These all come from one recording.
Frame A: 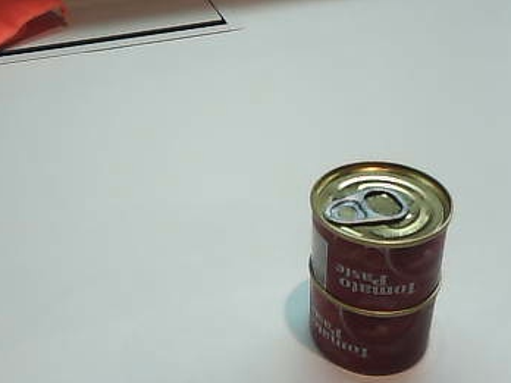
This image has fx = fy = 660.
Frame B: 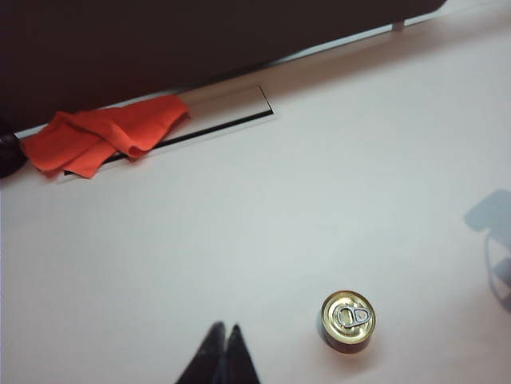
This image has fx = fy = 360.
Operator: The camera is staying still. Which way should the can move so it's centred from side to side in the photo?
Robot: left
